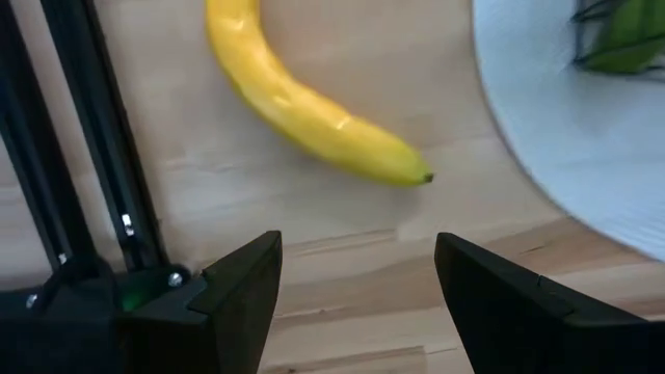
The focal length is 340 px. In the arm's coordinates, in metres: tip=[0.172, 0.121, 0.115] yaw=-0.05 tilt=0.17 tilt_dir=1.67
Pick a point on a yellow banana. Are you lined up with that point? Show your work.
Yellow banana: pixel (338, 135)
Going straight down, the gripper lands at: (354, 182)
Gap right in the picture ≈ -0.012 m
Gap up in the picture ≈ 0.034 m
Picture right, in the arm's axes = (cos(yaw), sin(yaw)) = (cos(-0.05), sin(-0.05)) = (0.999, -0.050)
Picture up, in the arm's axes = (-sin(yaw), cos(yaw)) = (0.050, 0.999)
Move = gap right × picture right + gap up × picture up = -0.012 × (0.999, -0.050) + 0.034 × (0.050, 0.999) = (-0.010, 0.035) m
Target = tip + move = (0.172, 0.121) + (-0.010, 0.035) = (0.162, 0.156) m
Length of the move = √((-0.010)² + 0.035²) = 0.036 m
Lined up (within 0.02 m)? 0.036 ≥ 0.02, so no
